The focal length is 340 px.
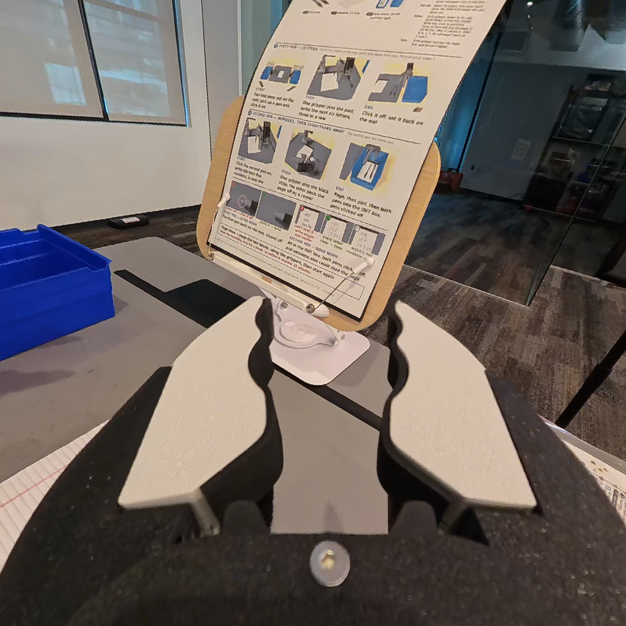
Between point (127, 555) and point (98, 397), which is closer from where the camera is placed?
point (127, 555)

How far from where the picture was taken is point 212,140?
3482 mm

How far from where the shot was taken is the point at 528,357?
1874 mm

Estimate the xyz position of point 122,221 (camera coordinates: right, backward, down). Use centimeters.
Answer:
(-157.1, -292.6, -74.3)

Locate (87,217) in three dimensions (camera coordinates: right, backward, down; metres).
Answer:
(-1.798, -2.857, -0.754)

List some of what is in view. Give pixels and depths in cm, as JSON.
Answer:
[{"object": "lined notepad", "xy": [6, 514], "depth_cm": 31.2}]

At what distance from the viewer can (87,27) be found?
99.39 inches

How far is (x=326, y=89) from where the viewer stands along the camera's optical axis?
0.417 metres

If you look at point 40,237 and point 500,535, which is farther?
point 40,237

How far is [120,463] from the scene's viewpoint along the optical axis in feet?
0.218

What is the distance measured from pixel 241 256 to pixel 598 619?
48.4 centimetres

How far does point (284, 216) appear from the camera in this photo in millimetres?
450

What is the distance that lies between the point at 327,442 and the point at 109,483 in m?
0.375

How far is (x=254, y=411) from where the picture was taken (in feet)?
0.254

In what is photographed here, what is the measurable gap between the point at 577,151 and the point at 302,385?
6.252 m

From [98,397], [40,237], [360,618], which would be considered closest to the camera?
[360,618]

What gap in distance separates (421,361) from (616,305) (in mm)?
3606

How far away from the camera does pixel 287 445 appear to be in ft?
1.315
